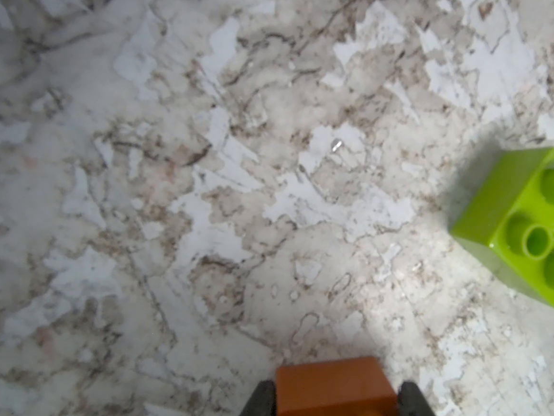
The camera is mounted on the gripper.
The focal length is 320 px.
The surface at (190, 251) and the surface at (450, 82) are 4 inches apart.
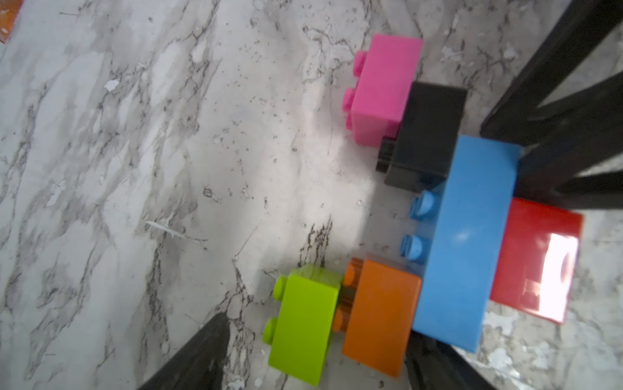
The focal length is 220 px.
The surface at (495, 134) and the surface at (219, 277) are 6 inches apart.
